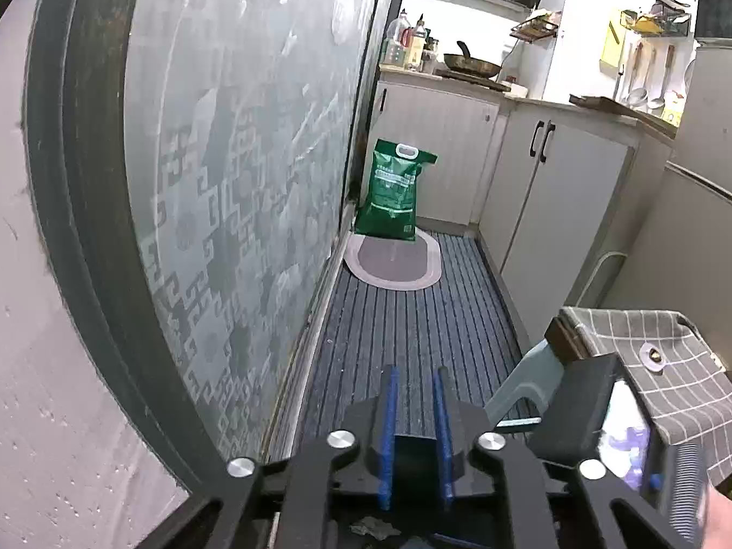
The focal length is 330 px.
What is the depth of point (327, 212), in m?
0.818
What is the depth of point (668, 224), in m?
0.500
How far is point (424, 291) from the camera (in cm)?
116.7
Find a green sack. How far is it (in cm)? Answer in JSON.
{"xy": [388, 210], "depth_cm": 137.7}
